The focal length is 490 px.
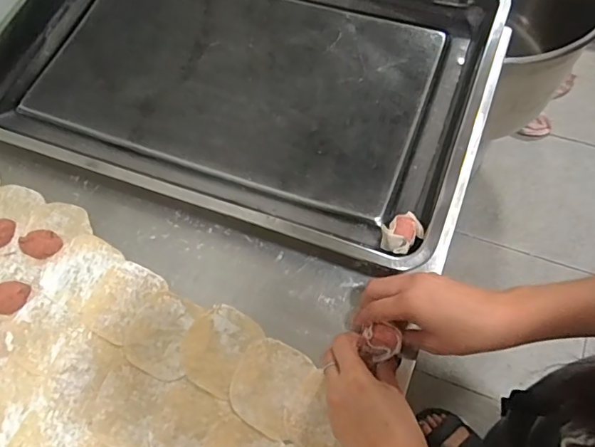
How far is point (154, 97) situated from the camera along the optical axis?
0.608 m

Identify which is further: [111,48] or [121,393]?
[111,48]

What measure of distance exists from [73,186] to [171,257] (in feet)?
0.511

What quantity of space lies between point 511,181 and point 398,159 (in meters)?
0.954

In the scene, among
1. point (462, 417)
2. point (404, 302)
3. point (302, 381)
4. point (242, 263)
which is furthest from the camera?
point (462, 417)

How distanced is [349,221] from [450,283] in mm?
145

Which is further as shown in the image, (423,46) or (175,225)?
(423,46)

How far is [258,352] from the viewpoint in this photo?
1.532ft

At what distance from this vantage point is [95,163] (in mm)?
515

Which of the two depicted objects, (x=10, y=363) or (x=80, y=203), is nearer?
(x=10, y=363)

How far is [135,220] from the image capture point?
538 mm

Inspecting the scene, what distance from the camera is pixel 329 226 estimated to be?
514 mm

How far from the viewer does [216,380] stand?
1.503ft

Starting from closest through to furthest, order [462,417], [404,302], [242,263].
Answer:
[404,302], [242,263], [462,417]

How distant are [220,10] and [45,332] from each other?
0.450 meters

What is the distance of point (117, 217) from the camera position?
54.0cm

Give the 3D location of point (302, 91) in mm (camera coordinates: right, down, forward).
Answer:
(6, -160, 588)

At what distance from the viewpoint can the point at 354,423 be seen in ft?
1.206

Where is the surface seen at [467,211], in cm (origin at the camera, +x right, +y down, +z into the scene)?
(46.3, -3.2, 132.2)

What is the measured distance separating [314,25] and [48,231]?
0.405 metres

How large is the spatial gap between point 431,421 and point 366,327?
80.1 cm

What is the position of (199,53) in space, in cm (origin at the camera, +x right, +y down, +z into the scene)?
(-12.7, -21.9, 62.9)

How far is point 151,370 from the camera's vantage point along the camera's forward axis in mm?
466
